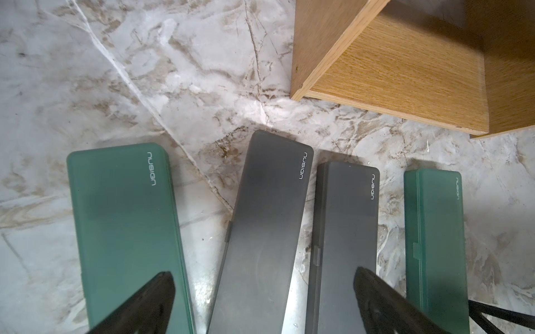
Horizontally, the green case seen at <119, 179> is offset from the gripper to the left.
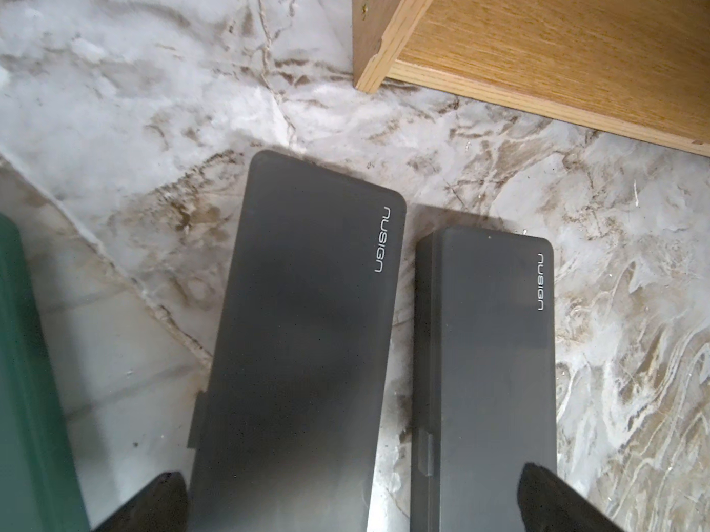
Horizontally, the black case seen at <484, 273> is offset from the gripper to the right.
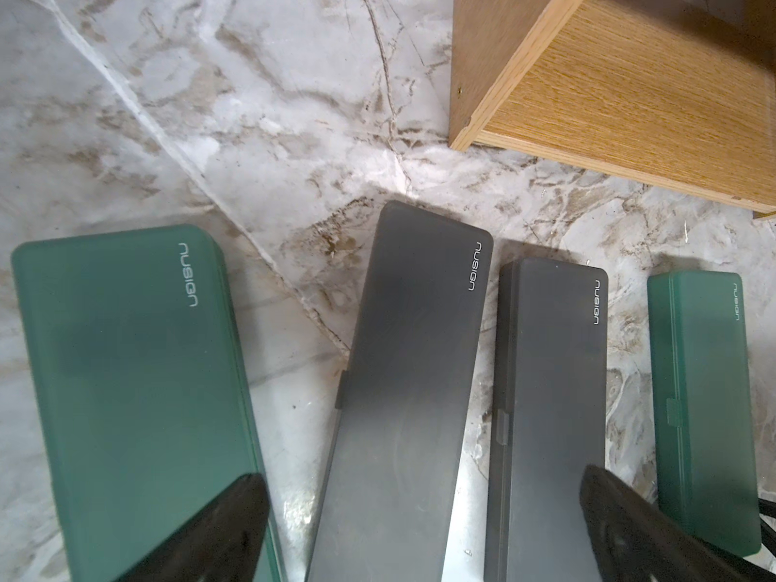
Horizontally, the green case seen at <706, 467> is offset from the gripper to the right.
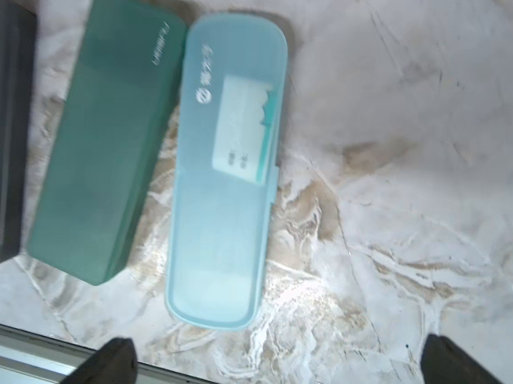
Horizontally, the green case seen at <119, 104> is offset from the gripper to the left.
